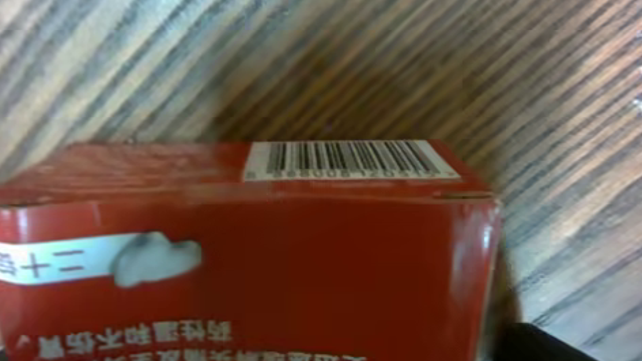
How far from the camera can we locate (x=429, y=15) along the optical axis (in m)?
0.081

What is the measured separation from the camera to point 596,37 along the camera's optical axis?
0.277 feet

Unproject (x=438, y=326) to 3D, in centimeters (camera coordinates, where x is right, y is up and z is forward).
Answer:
(1.6, -2.0, 6.2)

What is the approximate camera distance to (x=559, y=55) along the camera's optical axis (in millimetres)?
85

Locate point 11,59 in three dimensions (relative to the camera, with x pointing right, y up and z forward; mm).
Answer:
(-58, 23, 78)

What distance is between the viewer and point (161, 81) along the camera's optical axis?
0.265ft

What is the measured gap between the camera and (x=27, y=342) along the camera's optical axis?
60mm

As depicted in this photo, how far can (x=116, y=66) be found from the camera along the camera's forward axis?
7.9 cm

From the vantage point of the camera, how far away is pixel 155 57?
3.13 inches

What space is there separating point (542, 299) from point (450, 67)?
2.18 inches

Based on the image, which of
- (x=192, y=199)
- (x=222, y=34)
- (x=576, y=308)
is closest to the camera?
(x=192, y=199)

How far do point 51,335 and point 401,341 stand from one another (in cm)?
5.1

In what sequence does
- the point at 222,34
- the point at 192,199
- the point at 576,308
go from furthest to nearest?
1. the point at 576,308
2. the point at 222,34
3. the point at 192,199

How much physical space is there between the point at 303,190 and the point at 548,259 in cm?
6.5

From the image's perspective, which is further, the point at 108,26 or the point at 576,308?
the point at 576,308

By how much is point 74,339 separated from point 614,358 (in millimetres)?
115

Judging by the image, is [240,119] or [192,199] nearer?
[192,199]

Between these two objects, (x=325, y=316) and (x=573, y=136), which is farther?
(x=573, y=136)

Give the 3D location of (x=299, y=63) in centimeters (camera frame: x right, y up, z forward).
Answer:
(-0.4, 2.2, 8.2)

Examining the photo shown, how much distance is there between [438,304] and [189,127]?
0.054 metres

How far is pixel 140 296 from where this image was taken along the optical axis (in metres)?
0.061

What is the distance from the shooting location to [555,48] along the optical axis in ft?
0.277

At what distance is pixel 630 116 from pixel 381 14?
0.171ft
